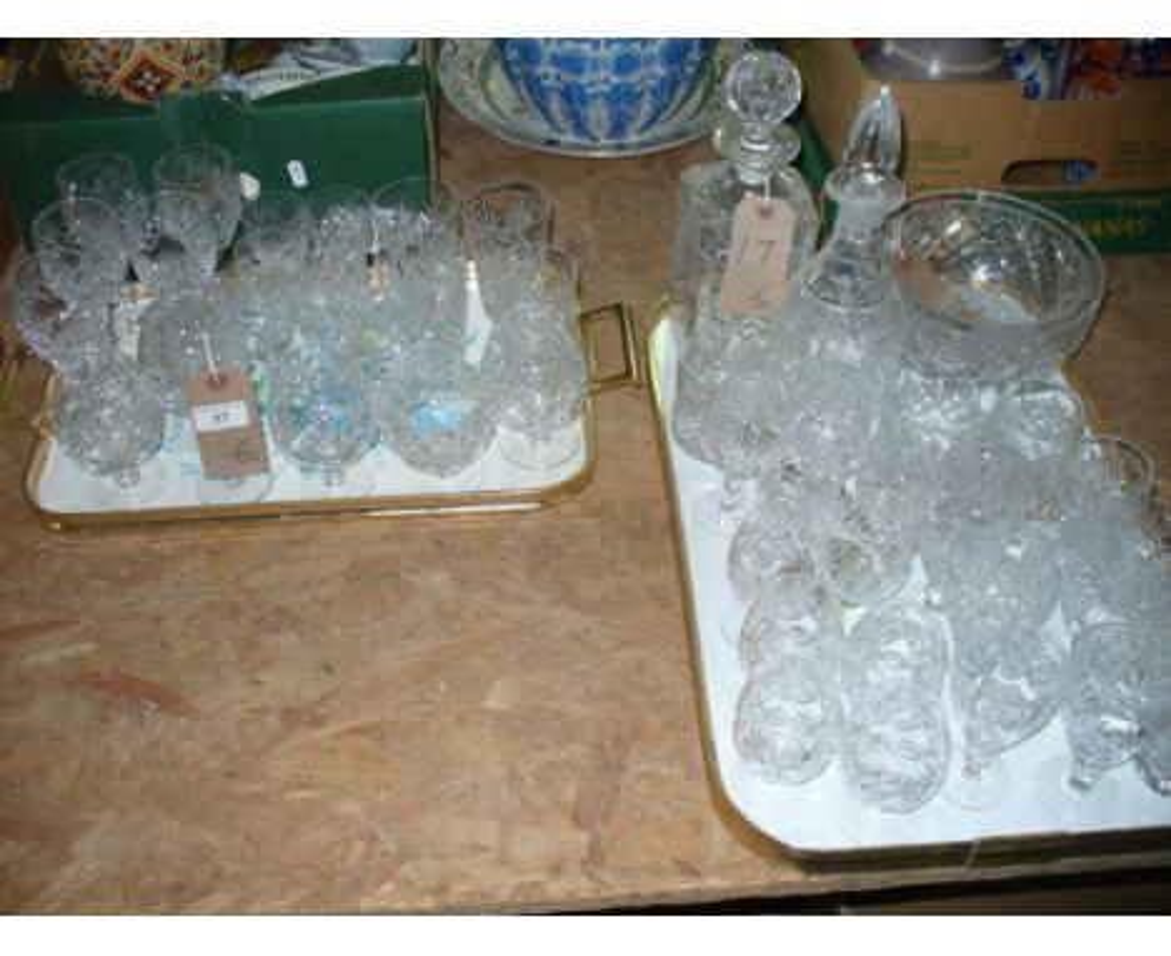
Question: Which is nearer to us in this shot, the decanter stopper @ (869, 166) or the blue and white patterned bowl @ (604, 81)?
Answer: the decanter stopper

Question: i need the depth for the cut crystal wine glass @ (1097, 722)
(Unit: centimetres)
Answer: 101.6 centimetres

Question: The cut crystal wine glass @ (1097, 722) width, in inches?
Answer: 1.9 inches

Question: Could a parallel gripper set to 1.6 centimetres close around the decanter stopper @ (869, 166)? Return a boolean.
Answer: false

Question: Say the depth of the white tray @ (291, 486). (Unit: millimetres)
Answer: 1164 millimetres

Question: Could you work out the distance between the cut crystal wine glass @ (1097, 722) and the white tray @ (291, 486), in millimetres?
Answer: 543 millimetres

